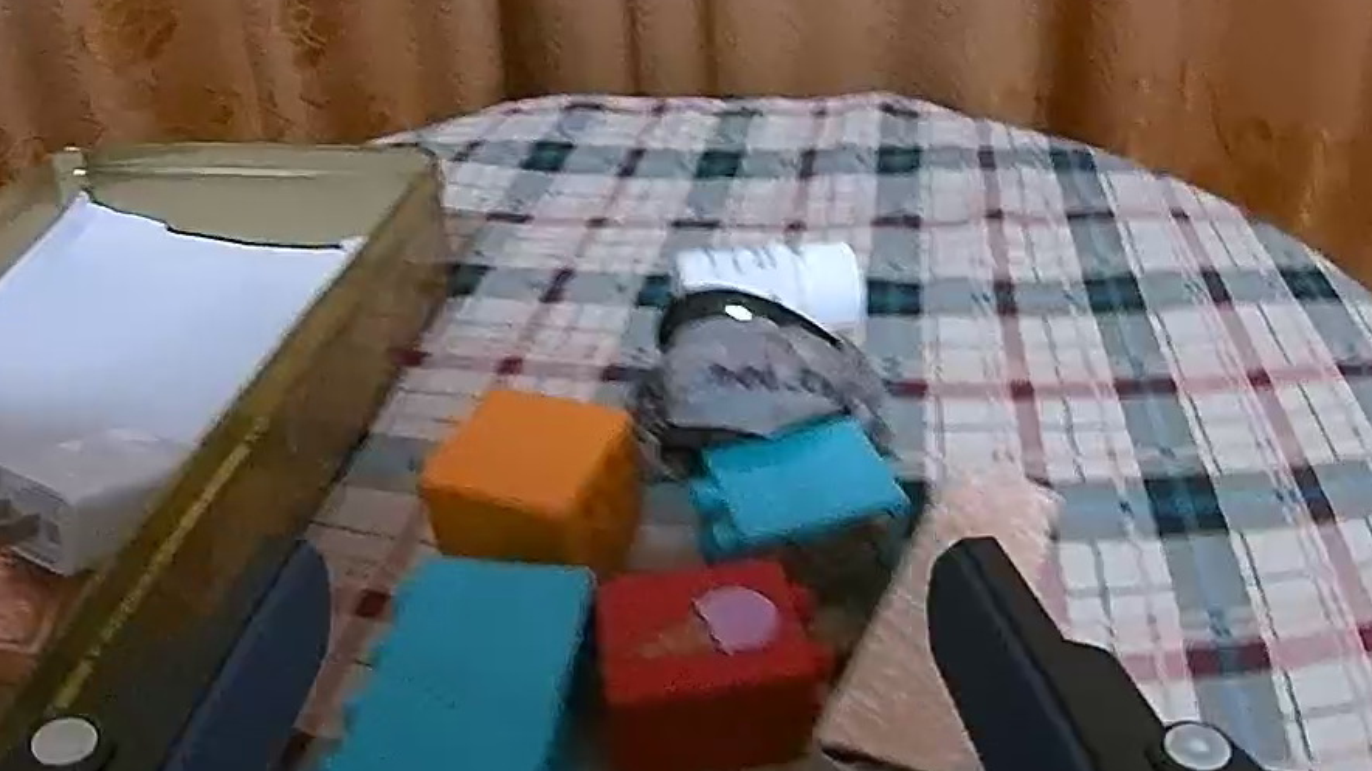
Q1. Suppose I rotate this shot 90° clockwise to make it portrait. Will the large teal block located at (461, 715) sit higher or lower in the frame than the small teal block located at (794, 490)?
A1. Higher

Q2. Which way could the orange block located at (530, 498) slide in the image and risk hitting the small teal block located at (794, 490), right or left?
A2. Right

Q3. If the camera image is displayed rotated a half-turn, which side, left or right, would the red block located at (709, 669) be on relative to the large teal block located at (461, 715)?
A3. Left

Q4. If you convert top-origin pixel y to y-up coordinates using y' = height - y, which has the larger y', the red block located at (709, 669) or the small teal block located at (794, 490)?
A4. The small teal block

